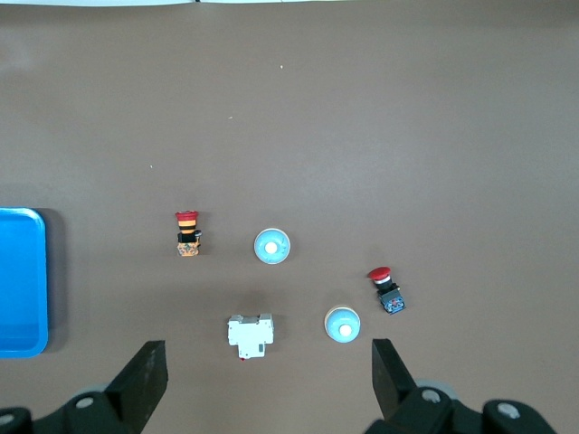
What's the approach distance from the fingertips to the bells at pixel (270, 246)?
Roughly 42.8 centimeters.
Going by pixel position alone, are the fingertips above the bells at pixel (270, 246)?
No.
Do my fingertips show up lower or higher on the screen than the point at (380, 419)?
Higher.
